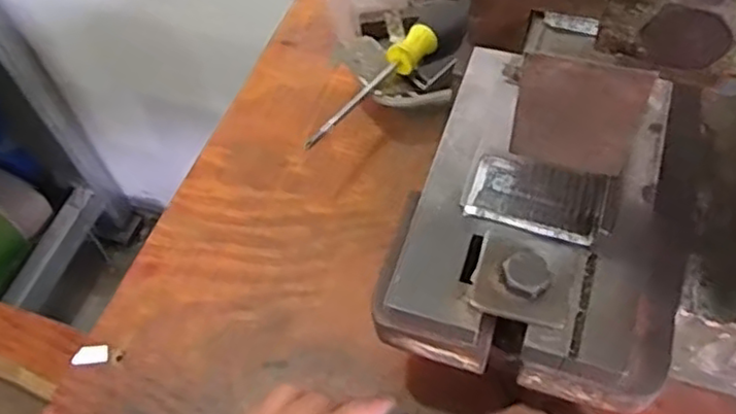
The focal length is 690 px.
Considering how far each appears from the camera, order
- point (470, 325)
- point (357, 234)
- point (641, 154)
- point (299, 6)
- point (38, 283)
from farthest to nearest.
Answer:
point (38, 283) → point (299, 6) → point (357, 234) → point (641, 154) → point (470, 325)

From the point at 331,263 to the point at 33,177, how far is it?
0.953m

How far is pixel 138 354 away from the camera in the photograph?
15.61 inches

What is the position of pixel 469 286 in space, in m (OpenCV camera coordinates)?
(0.044, 0.034, 0.295)

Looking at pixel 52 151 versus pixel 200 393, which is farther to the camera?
pixel 52 151

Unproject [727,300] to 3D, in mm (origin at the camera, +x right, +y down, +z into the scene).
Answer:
(160, 42, 306)

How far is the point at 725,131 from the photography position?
35.0cm

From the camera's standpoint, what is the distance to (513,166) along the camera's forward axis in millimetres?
323

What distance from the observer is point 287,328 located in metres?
0.398

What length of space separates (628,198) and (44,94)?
946 millimetres

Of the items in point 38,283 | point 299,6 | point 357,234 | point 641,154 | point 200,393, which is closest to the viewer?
point 641,154

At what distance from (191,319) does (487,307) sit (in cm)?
19.6

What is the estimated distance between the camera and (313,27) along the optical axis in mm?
530

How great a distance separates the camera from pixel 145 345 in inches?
15.75

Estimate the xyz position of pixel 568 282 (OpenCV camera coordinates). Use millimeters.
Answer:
(85, 32, 293)

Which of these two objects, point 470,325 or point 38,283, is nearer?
point 470,325

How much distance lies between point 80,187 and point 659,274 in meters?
1.090

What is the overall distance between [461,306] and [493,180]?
64 millimetres

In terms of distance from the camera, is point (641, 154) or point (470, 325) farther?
point (641, 154)

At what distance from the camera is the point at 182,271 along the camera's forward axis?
428 mm

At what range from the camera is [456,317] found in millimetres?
290

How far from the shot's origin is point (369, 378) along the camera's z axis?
0.376m

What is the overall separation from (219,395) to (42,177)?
0.949 m
